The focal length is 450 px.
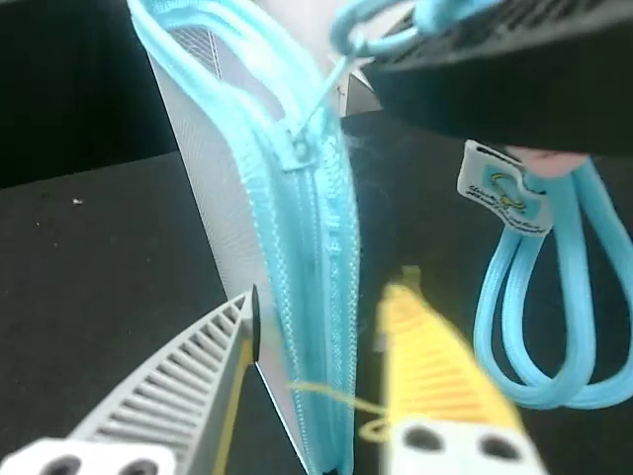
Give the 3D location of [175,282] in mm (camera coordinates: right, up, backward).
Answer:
(-105, -41, -364)

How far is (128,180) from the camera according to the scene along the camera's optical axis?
485mm

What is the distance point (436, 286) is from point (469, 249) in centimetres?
5.7

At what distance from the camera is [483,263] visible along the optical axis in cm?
37.4

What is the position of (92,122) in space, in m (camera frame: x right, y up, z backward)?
(-0.265, 0.136, -0.562)

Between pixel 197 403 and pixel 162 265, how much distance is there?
12.33 inches

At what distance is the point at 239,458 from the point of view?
0.253 meters

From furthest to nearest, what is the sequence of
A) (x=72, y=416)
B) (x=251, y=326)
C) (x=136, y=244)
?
1. (x=136, y=244)
2. (x=72, y=416)
3. (x=251, y=326)

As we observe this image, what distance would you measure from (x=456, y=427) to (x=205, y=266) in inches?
12.49

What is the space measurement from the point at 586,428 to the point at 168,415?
10.70 inches

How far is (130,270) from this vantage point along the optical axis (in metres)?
0.376

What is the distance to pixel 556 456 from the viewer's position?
0.821ft

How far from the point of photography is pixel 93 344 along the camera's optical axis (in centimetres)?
31.8

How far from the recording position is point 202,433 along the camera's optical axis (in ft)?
0.257

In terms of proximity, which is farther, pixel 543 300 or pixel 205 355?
pixel 543 300

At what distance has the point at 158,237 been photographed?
1.347 feet

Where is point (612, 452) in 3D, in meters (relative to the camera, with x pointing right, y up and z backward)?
(0.172, -0.124, -0.250)

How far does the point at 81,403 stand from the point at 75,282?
117mm

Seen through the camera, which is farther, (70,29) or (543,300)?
(70,29)

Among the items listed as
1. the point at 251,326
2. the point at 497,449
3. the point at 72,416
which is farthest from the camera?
the point at 72,416

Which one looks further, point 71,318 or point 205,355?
point 71,318

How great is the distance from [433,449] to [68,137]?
59.3cm

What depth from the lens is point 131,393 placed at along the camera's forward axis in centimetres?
8.5
